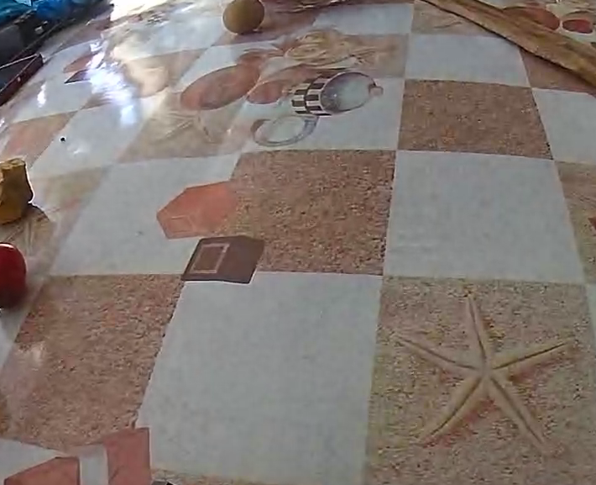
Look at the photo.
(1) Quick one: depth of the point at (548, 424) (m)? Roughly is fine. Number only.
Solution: 0.11
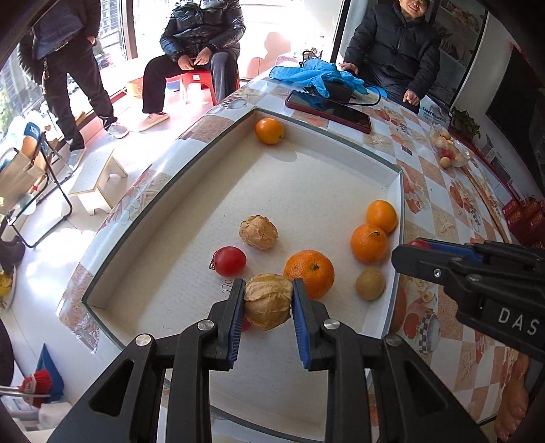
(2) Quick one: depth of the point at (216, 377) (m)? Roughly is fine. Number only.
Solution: 0.12
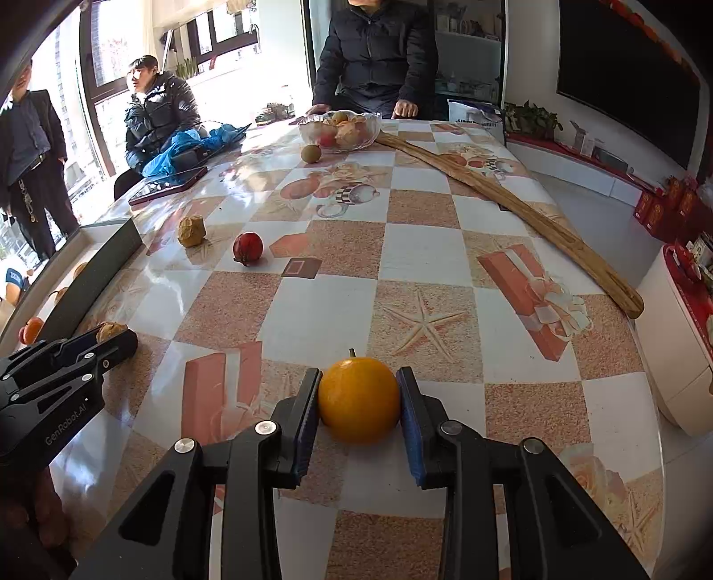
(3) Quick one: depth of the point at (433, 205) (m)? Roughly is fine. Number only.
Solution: 0.23
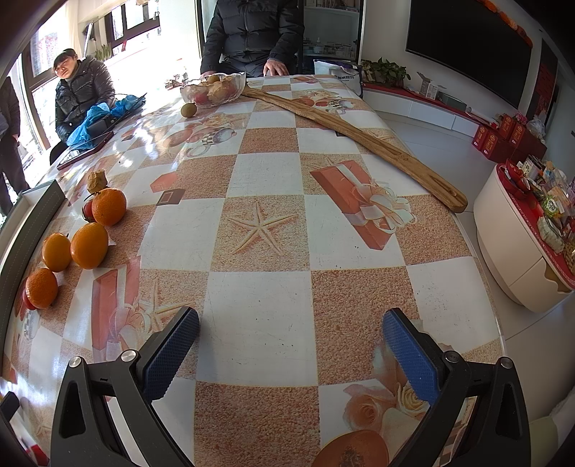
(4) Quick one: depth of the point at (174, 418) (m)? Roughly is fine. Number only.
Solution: 0.08
